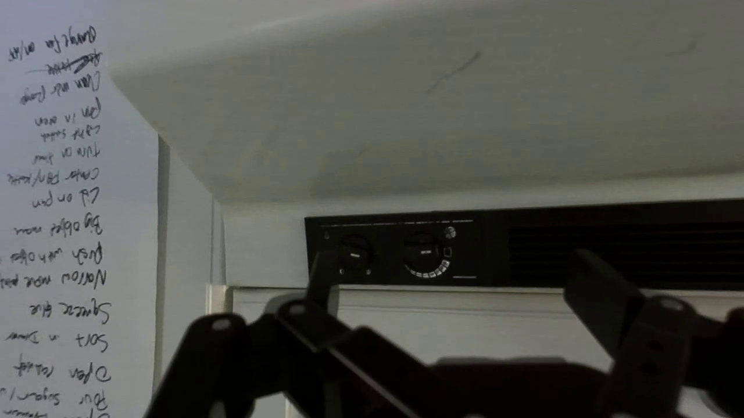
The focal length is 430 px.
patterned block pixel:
Patterned block not visible.
true width of the control panel (cm):
4.9
